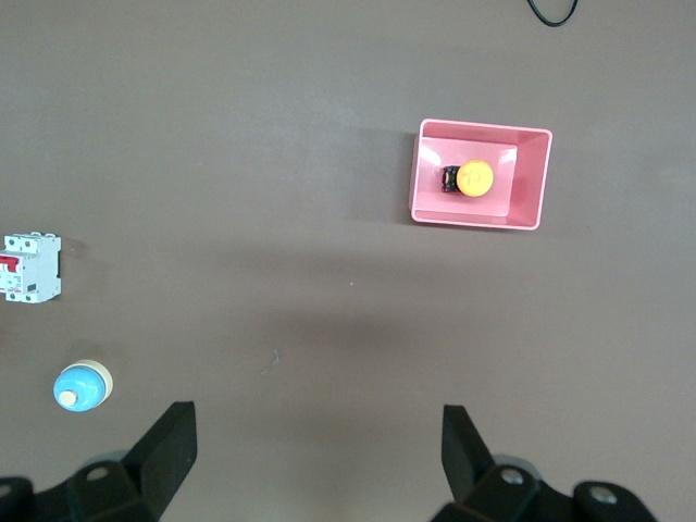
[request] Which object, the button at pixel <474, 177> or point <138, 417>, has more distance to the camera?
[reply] point <138, 417>
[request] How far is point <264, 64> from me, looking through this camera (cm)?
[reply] around 50 centimetres
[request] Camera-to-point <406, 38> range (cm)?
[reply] around 50 centimetres
